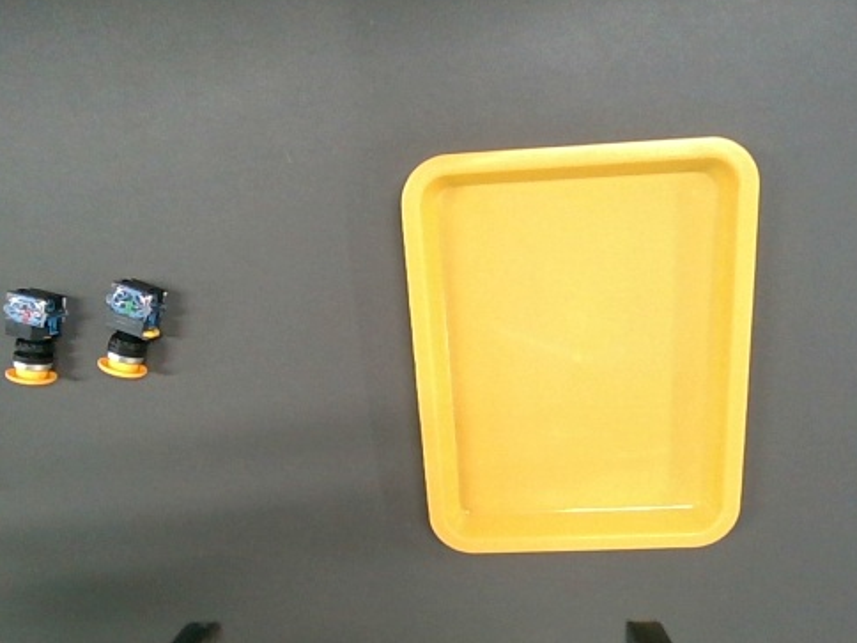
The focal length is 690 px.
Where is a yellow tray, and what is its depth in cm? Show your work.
Location: (583, 273)
Edge pixels: (578, 148), (593, 548)
Span in the image = √((593 − 578)² + (548 − 148)²) = 400 px
Physical span ≈ 33.3 cm
Distance = focal length × physical span ÷ span in the image = 690 × 33.3 ÷ 400 = 57.4 cm
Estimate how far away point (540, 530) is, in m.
0.612
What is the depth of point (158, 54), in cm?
52.8
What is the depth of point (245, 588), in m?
0.671
